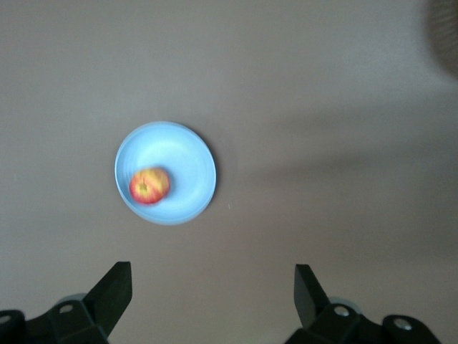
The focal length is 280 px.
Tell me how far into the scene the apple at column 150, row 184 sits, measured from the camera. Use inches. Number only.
20
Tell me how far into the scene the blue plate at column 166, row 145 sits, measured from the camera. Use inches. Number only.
21
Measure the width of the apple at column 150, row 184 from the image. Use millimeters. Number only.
73
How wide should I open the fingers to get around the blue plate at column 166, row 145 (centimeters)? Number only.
20
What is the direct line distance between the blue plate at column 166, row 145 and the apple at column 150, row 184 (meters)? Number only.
0.09
